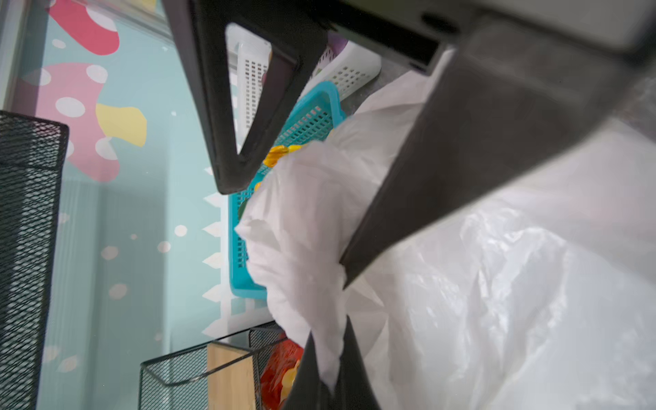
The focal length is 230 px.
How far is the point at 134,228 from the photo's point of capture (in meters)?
0.398

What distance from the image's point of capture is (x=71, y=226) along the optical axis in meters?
0.349

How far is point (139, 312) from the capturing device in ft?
1.246

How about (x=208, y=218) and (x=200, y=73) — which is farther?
(x=208, y=218)

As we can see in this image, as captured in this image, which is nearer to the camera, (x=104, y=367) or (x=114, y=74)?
(x=104, y=367)

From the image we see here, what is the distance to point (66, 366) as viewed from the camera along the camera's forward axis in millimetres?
319

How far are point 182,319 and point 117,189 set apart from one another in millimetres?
241

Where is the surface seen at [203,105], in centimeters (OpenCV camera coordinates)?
(-4.1, -2.8, 7.3)

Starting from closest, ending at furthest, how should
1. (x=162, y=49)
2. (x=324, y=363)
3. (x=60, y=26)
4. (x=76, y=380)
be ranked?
(x=324, y=363) → (x=76, y=380) → (x=60, y=26) → (x=162, y=49)

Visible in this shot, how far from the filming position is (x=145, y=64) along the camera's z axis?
460 millimetres

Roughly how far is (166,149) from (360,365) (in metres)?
0.533

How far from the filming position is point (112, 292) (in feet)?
1.194

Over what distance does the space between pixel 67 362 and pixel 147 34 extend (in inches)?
21.66

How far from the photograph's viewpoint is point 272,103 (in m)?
0.101

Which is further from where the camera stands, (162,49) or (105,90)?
(162,49)

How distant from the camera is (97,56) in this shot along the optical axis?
41.1cm

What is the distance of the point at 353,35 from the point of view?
86mm

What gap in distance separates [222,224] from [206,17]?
19.29 inches

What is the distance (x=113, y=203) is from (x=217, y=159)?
17.49 inches

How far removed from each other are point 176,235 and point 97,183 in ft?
0.459

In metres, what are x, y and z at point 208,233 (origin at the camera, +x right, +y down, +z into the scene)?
(-0.256, 0.068, 0.474)

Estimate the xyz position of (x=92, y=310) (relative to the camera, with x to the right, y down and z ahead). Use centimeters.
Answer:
(-36.2, 15.9, 34.6)

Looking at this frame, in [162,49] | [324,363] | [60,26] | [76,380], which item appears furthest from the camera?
[162,49]
